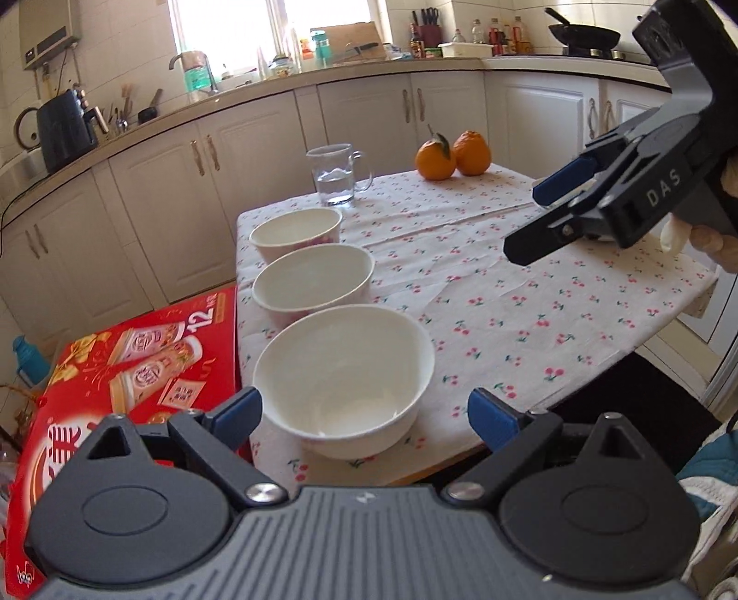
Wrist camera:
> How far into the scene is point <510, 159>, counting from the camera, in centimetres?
Maybe 132.7 centimetres.
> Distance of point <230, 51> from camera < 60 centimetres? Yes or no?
No
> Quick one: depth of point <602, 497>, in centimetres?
Roughly 4.8 centimetres from the viewpoint.
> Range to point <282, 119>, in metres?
About 1.097 metres.
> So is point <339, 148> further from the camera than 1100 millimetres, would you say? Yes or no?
No
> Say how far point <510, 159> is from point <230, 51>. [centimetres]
About 146.4 centimetres apart.
